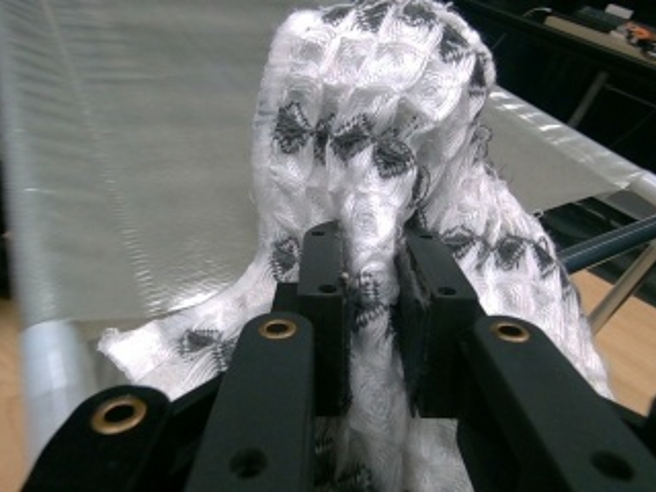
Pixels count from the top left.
<question>am i right that the surface at (595, 415) is further from camera than the surface at (48, 175)</question>
<answer>Nope.</answer>
<question>Estimate depth: the surface at (495, 238). In cm, please. Tell me briefly.</question>
<answer>The depth is 11.5 centimeters.</answer>
<question>What distance separates the surface at (447, 74) from the camera? In cm, please. Tell me briefly.</question>
<answer>10.9 centimeters or so.</answer>
<question>Not the pixel distance, the real one: how far is the surface at (495, 238) from the surface at (48, 175)? In cm, please. Tell me briefly.</question>
<answer>Somewhere around 13.2 centimeters.</answer>
<question>Please tell me the depth of the surface at (609, 417) as seen from the camera. In cm, please. Tell me briefly.</question>
<answer>Somewhere near 5.4 centimeters.</answer>
<question>I want to know how far the surface at (591, 58) is from the camera. In cm, please. Tell me briefly.</question>
<answer>105.8 centimeters or so.</answer>
